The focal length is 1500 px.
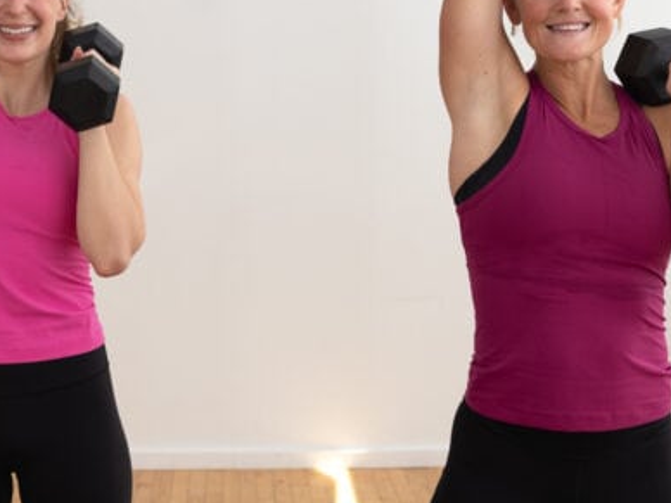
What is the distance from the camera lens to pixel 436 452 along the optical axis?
15.5ft

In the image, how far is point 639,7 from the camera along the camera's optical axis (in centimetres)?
460

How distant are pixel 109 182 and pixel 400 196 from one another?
2593mm

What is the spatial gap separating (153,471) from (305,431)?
0.49m

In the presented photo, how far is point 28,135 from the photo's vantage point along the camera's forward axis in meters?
2.16

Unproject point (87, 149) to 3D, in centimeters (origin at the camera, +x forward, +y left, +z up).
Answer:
(210, 35, 14)

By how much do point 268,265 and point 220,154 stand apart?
14.7 inches

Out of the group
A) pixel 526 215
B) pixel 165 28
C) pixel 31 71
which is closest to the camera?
pixel 526 215

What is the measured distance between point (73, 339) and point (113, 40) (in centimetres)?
44

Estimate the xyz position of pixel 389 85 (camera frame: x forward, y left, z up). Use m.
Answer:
(4.60, -0.17, 0.51)

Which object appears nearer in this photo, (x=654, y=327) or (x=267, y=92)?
(x=654, y=327)

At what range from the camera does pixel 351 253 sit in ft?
15.3

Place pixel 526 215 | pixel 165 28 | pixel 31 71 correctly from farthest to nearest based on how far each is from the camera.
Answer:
pixel 165 28 > pixel 31 71 > pixel 526 215

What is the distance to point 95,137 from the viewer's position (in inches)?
82.8

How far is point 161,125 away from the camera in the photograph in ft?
15.1

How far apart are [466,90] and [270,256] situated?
2.81 meters

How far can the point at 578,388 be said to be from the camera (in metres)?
1.84

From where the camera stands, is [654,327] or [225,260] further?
[225,260]

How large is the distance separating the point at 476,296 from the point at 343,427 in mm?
2809

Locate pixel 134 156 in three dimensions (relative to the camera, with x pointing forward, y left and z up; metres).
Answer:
(2.23, 0.30, 0.14)

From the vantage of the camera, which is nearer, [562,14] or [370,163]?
[562,14]

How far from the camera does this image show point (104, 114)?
2.06 metres

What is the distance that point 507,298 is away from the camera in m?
1.87
